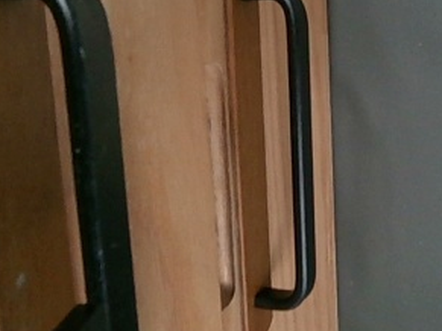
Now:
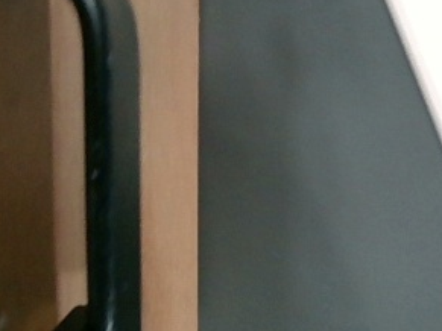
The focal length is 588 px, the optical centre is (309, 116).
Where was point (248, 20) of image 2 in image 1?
[384, 5]
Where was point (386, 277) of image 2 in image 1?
out of view
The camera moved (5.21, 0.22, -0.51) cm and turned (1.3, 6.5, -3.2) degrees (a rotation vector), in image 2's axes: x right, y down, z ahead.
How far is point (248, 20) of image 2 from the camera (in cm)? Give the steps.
Match in image 1: (384, 5)
Lens distortion: small
Without the rotation = (384, 5) rotated by (-1.3, -6.5, 3.2) degrees = (322, 22)
Shift in x = 322 − 248 = 74 px
Pixels from centre = 322 − 309 = 13 px
Depth = (focal length × move right − pixels from centre × move ahead) / shift = (588 × 5.21 − 13 × (-0.51)) / 74 = (3063.48 − (-6.63)) / 74 = 3070.11 / 74 = 41.5 cm
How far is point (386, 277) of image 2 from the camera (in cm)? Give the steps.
Match in image 1: out of view, so can't triangulate
Depth ≈ 40.5 cm
